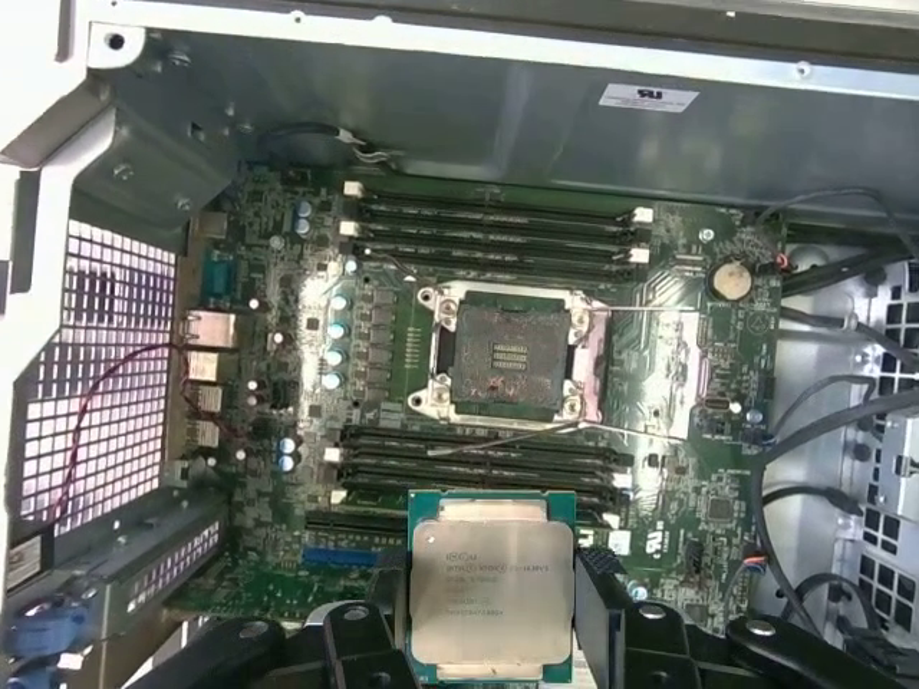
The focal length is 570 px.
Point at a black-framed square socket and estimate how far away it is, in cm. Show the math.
Pixel: (507, 358)
Opposite edges: (432, 349), (605, 364)
Span in the image = √((605 − 432)² + (364 − 349)²) = 174 px
Real span ≈ 9.1 cm
Depth = focal length × real span / span in the image = 570 × 9.1 / 174 = 29.8 cm
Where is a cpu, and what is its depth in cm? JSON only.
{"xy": [491, 586], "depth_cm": 15.0}
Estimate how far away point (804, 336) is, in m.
0.320
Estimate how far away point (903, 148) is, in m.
0.205
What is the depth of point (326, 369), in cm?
30.4
